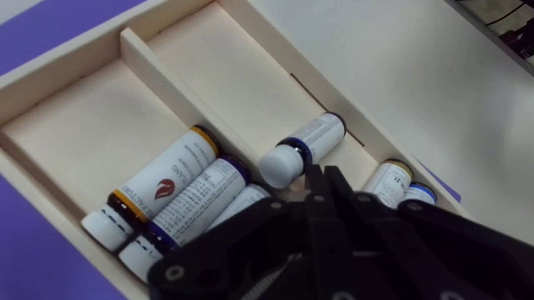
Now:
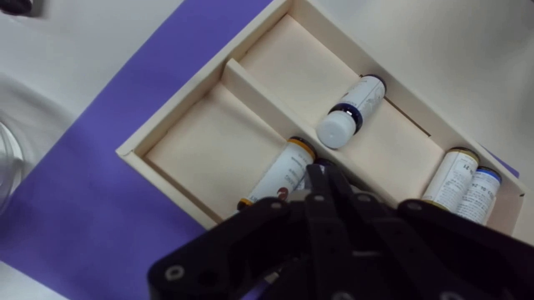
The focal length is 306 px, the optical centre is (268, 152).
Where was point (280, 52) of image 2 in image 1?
[201, 38]
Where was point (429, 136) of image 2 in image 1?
[362, 146]
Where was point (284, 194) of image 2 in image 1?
[169, 187]
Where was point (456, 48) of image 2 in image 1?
[400, 63]
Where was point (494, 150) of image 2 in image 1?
[436, 170]
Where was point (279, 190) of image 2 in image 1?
[161, 182]
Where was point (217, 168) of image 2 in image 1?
[96, 153]
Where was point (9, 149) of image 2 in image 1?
out of view
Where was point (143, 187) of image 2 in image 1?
out of view
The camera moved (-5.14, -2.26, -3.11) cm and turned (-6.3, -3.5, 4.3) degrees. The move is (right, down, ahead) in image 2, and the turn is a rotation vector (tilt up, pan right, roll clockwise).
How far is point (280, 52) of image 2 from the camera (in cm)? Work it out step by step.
Same point in image 1: (201, 38)
Lens distortion: small
With the camera's turn undone = (201, 38) rotated by (6.3, 3.5, -4.3) degrees = (208, 5)
Shift in x = 208 − 280 = -72 px
Pixels from centre = 208 − 268 = -60 px
Depth = (focal length × move right − pixels from centre × move ahead) / shift = (306 × (-5.14) − (-60) × (-3.11)) / (-72) = (-1572.84 − 186.6) / (-72) = -1759.44 / (-72) = 24.4 cm
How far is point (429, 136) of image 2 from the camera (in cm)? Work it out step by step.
Same point in image 1: (362, 146)
Lens distortion: small
With the camera's turn undone = (362, 146) rotated by (6.3, 3.5, -4.3) degrees = (382, 104)
Shift in x = 382 − 429 = -47 px
Pixels from centre = 382 − 268 = 114 px
Depth = (focal length × move right − pixels from centre × move ahead) / shift = (306 × (-5.14) − 114 × (-3.11)) / (-47) = (-1572.84 − (-354.54)) / (-47) = -1218.3 / (-47) = 25.9 cm
